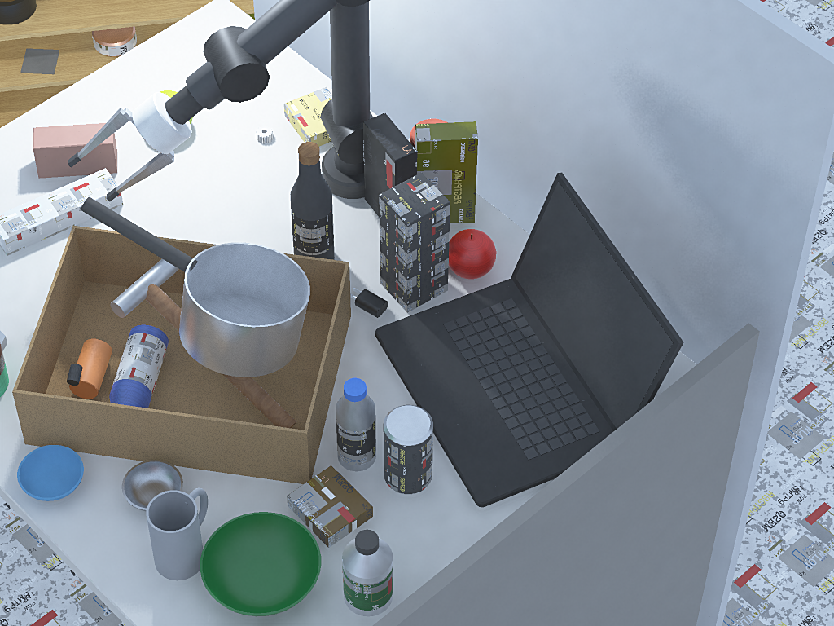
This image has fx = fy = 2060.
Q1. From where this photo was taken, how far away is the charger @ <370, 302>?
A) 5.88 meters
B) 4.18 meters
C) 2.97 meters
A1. C

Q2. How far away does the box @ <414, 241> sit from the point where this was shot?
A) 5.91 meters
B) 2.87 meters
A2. B

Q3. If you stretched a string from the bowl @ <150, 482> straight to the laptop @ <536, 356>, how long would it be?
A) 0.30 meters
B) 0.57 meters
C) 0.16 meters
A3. B

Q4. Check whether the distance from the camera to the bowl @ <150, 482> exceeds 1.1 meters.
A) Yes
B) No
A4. A

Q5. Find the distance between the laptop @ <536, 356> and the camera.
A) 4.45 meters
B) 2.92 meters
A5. B

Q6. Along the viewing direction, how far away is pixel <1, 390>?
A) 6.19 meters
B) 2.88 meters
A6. B

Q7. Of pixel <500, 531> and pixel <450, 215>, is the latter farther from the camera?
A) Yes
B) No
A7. A

